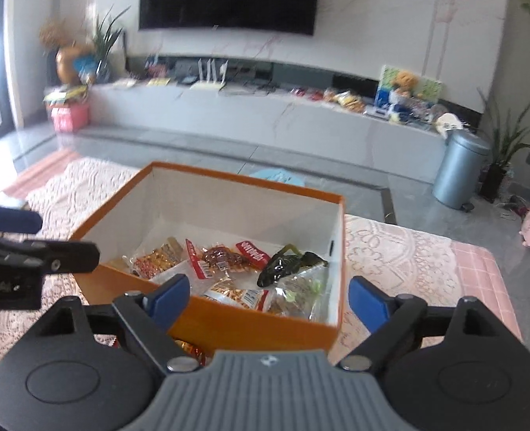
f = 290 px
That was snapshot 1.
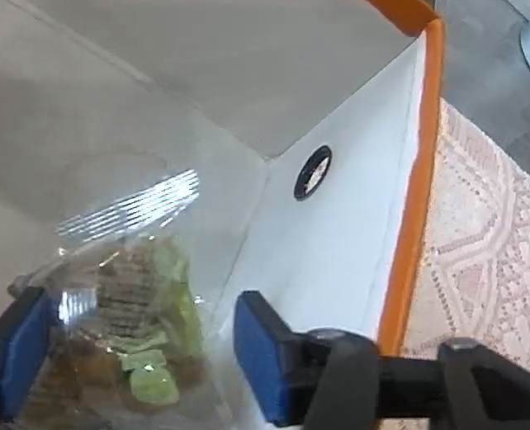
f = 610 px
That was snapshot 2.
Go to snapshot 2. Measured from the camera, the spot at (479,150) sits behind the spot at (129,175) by 0.14 meters.
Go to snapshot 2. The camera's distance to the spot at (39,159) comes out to 0.22 meters.
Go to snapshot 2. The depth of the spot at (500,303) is 0.34 meters.
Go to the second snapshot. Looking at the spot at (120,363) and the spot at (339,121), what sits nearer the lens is the spot at (120,363).
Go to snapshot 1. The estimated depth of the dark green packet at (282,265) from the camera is 0.39 meters.
